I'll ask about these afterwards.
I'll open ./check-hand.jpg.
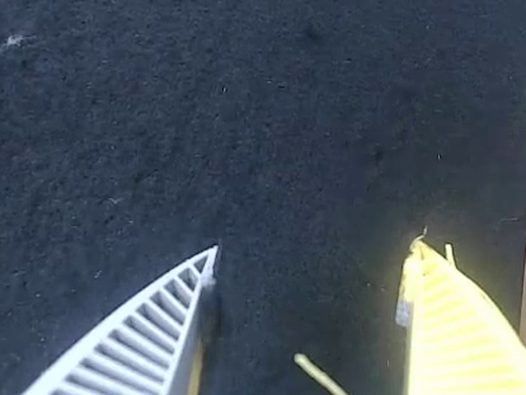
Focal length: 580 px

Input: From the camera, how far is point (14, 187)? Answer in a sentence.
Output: I'd estimate 0.20 m.
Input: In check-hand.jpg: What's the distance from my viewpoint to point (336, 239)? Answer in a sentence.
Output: Its depth is about 0.20 m.
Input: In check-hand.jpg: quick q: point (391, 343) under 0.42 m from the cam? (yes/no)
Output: yes
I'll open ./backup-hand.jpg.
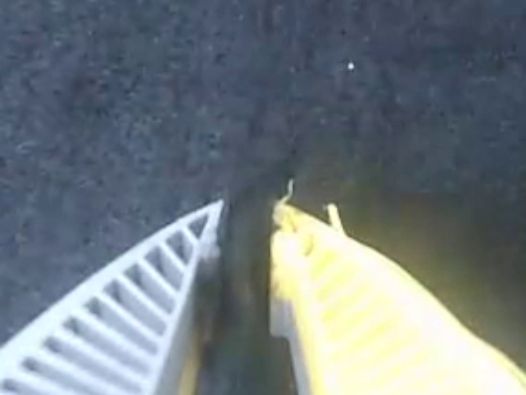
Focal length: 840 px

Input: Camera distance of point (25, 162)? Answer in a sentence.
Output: I'd estimate 0.15 m.
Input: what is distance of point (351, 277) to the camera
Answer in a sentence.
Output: It's roughly 0.11 m from the lens.
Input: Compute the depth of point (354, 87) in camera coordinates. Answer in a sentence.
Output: Its depth is about 0.15 m.
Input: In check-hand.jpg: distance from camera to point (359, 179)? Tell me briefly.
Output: About 0.21 m from the camera.
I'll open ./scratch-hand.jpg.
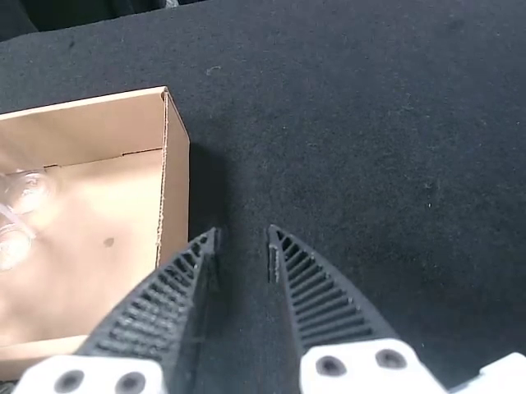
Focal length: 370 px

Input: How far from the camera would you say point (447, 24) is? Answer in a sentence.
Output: It's about 0.31 m away.
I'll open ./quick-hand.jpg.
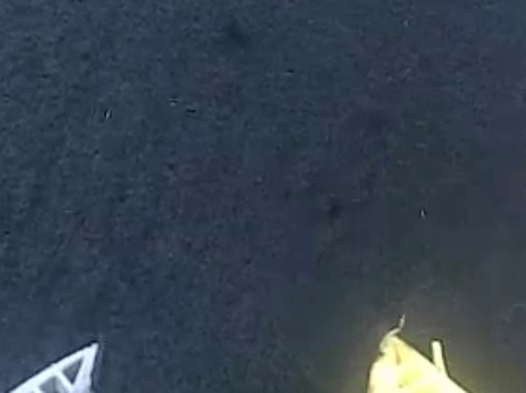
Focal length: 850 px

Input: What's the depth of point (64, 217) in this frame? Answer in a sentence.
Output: The camera is 0.21 m from point (64, 217).
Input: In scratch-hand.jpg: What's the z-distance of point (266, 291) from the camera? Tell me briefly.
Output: Around 0.22 m.
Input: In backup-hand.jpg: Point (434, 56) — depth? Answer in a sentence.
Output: It's about 0.14 m away.
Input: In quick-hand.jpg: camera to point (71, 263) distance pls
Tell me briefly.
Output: Roughly 0.20 m.
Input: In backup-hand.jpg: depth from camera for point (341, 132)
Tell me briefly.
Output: 0.15 m from the camera.
